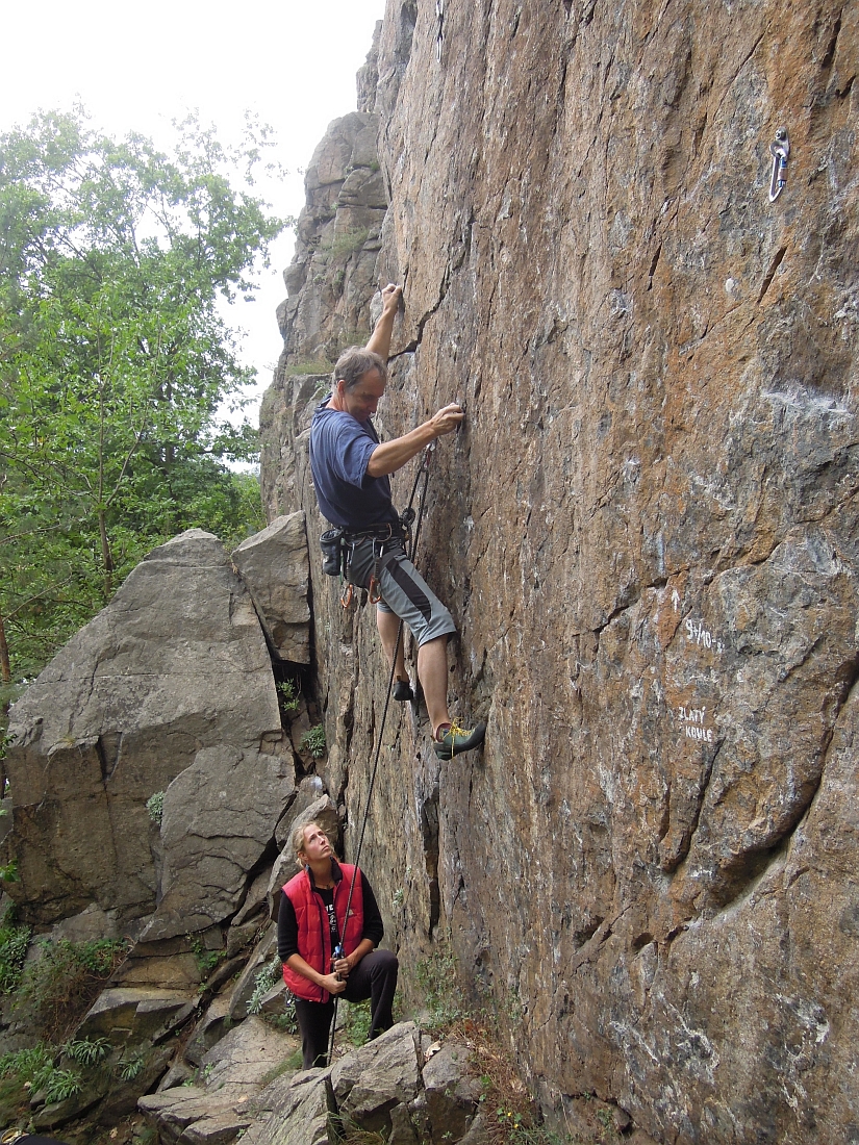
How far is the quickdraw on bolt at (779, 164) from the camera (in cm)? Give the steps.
Opposite edges: (780, 126), (777, 199)
Actual size ≈ 20.4 cm
Size in pixels = √((780 − 777)² + (199 − 126)²) = 73 px
Focal length ≈ 810 px
Distance = focal length × actual size / size in pixels = 810 × 20.4 / 73 = 226.4 cm
